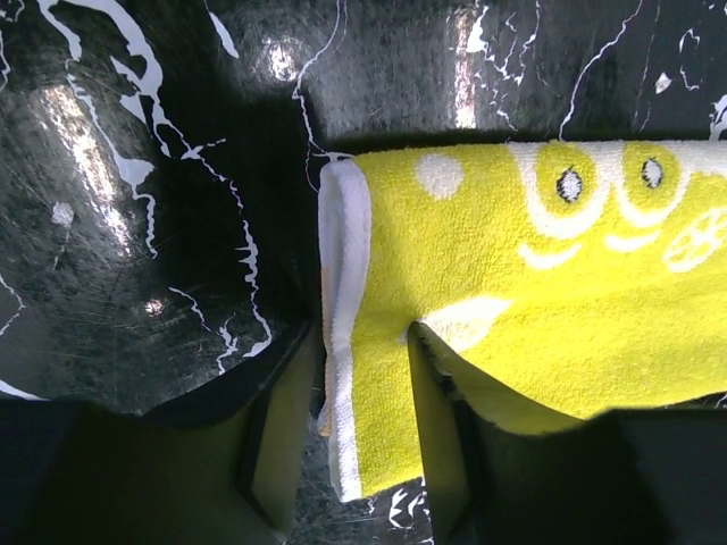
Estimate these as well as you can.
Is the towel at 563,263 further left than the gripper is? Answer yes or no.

no

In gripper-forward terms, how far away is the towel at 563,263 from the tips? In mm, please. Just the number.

15

